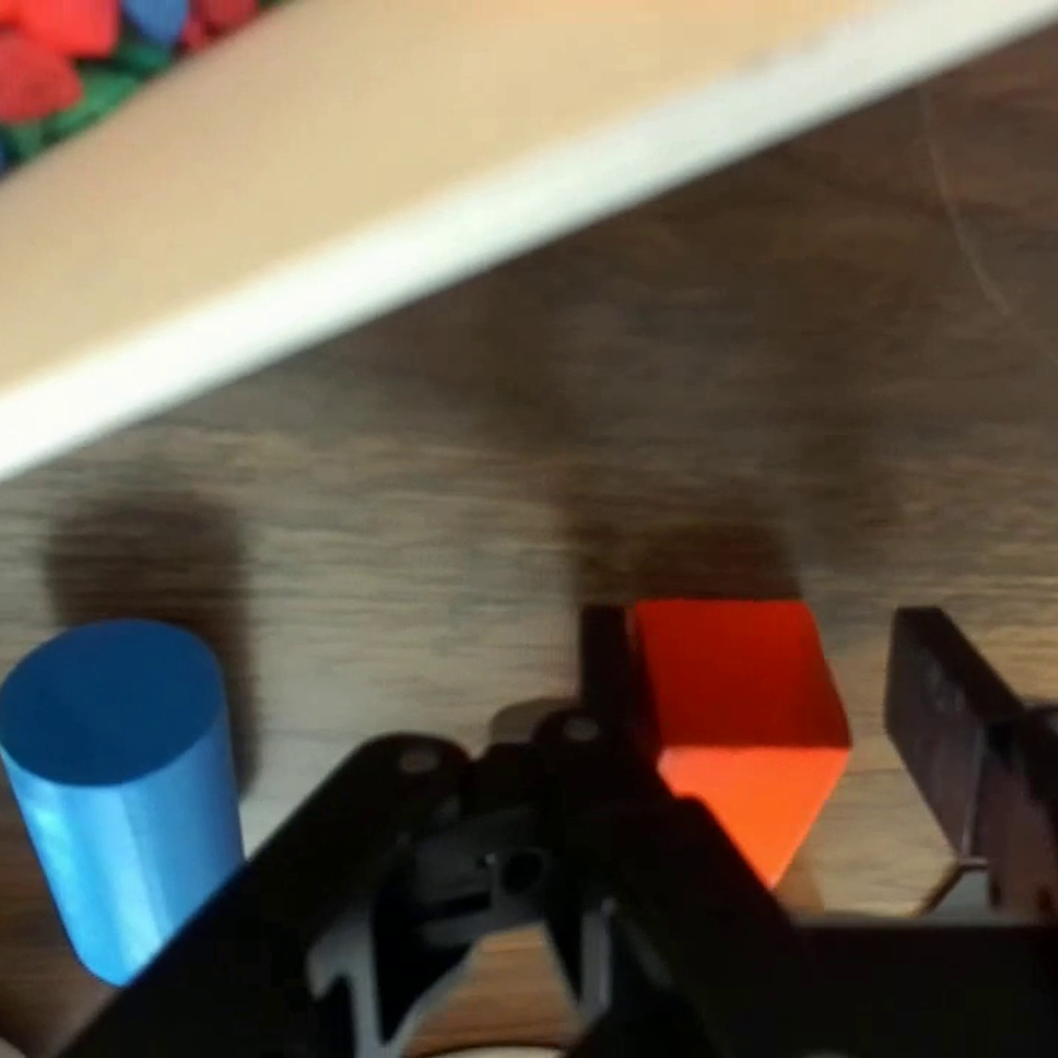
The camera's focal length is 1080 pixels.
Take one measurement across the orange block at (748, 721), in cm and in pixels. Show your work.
Physical size ≈ 4.6 cm
Edges: (725, 601), (778, 879)
Apparent size = √((778 − 725)² + (879 − 601)²) = 283 px
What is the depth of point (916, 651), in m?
0.156
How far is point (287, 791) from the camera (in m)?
0.195
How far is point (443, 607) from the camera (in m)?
0.166
